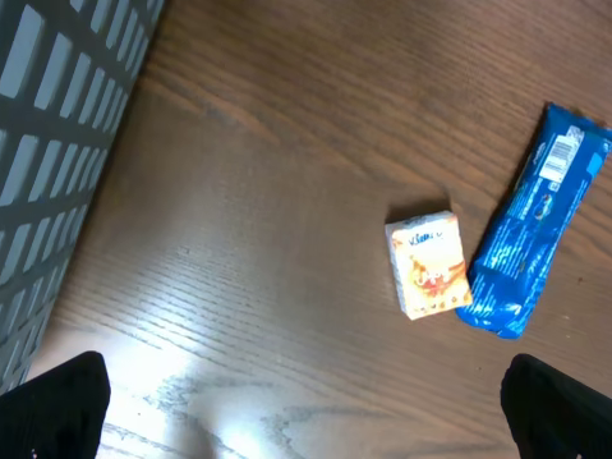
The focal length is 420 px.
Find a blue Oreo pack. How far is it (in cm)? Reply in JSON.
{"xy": [574, 145], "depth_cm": 31.9}
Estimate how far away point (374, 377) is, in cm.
35.1
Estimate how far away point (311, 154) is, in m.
0.324
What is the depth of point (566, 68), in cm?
34.5
